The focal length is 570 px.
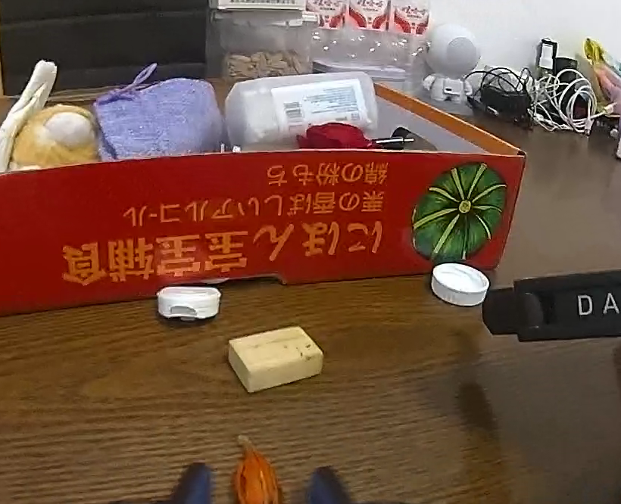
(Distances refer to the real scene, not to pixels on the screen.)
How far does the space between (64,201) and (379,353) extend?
0.148 m

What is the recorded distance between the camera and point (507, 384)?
225 mm

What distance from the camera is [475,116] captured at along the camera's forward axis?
78.9 centimetres

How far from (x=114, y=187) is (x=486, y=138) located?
210mm

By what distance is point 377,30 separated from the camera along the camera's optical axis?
72.3 cm

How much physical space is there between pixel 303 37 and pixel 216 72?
0.361 feet

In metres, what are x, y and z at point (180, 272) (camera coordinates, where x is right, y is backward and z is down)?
(-0.060, -0.257, 0.009)

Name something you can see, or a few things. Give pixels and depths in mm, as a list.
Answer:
- soap block (274, 356): 208 mm
- red cardboard box (191, 242): 251 mm

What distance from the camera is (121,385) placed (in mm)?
203

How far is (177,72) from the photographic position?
1.987 feet

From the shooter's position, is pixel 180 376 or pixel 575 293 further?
pixel 180 376

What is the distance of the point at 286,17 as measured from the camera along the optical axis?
1.930 feet

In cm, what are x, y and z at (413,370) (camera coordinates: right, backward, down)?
(4.3, -22.7, 4.8)

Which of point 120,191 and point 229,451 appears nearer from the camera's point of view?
point 229,451

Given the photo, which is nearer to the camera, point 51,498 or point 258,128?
point 51,498

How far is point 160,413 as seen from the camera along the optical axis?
19.1 cm

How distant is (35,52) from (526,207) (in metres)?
0.519

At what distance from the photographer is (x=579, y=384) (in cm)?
22.9
